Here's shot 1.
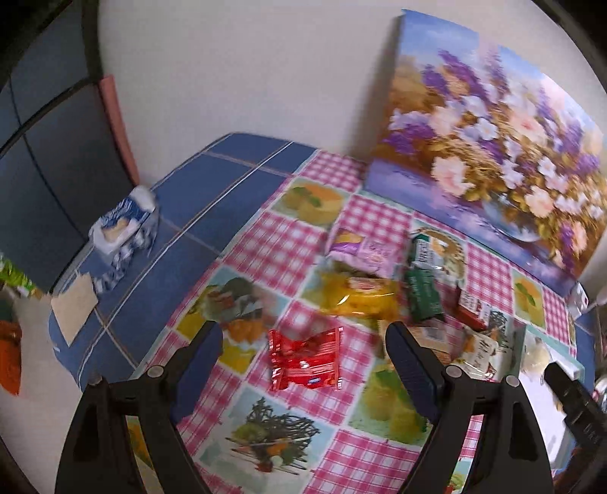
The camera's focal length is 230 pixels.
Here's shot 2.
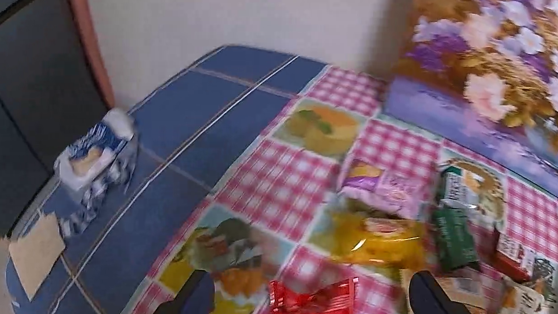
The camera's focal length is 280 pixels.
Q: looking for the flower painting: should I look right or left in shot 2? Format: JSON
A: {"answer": "right"}
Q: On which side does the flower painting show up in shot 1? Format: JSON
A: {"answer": "right"}
